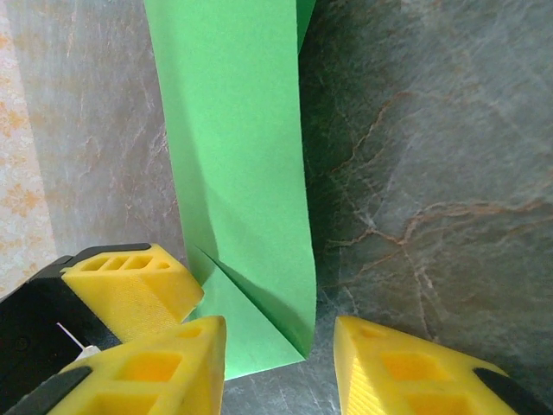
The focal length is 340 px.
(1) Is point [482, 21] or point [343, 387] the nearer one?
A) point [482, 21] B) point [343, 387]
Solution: A
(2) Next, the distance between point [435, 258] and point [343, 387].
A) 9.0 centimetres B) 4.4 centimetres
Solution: B
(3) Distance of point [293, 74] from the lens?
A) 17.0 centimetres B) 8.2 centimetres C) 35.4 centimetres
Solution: B
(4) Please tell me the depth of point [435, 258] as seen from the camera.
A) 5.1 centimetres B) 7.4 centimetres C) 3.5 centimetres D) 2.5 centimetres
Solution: B
